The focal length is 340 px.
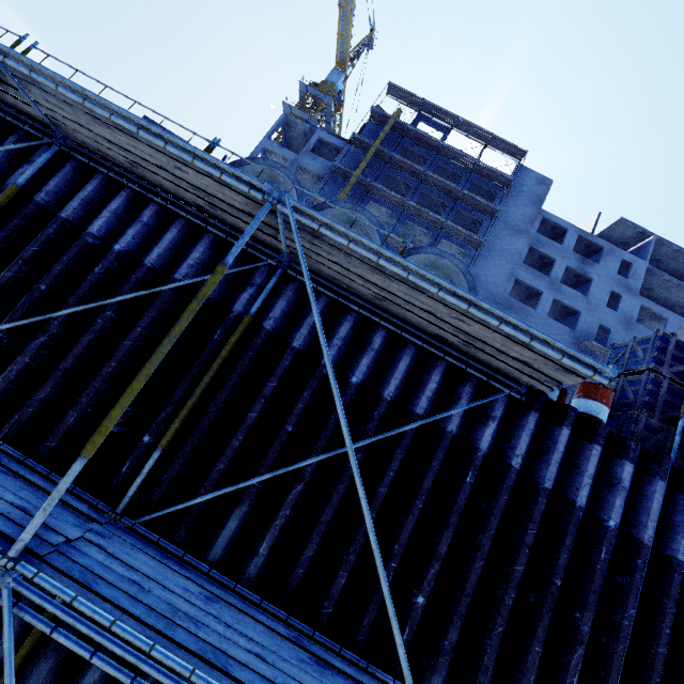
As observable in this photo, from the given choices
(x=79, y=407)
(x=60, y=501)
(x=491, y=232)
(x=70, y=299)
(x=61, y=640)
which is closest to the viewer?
(x=61, y=640)

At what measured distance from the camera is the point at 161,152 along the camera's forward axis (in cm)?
423

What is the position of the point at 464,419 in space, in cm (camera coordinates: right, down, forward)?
(176, 112, 493)

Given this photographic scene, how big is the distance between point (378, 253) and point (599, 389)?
487cm

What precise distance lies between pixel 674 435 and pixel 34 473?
31.4 feet

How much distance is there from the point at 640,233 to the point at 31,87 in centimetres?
4856

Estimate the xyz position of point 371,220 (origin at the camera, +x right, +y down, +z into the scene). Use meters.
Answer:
(0.53, -2.20, 6.21)

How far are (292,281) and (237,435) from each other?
2.32 meters

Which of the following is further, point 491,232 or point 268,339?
point 491,232

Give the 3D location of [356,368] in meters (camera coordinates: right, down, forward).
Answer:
(0.21, 0.38, 4.92)

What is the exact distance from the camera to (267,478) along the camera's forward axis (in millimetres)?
4469

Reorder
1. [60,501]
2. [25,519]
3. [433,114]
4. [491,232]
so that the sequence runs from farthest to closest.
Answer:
[433,114] > [491,232] > [60,501] > [25,519]

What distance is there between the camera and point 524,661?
4172mm

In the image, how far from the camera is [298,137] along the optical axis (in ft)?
123

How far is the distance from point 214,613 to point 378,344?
11.8 feet

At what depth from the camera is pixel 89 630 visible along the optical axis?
8.36 ft

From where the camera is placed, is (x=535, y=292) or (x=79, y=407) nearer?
(x=79, y=407)

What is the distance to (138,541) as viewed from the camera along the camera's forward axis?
389 centimetres

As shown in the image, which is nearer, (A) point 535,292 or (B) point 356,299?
(B) point 356,299

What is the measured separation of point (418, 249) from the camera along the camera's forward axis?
6098 mm

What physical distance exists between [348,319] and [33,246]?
15.4 feet

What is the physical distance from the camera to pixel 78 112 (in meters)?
4.37

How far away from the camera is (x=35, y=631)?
370 cm
